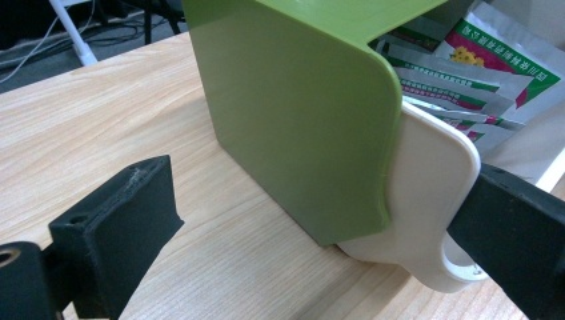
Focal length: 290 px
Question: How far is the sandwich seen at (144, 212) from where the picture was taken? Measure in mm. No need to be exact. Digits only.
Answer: Not in this picture.

Question: Pixel (280, 140) — depth? Measure in mm. No need to be exact. Digits only.
Answer: 146

Question: How far does pixel (272, 74) lie from the point of view of this shot? Measure in mm. No need to be exact. Digits only.
Answer: 120

Question: Any green casing in view? Return a boolean.
Answer: True

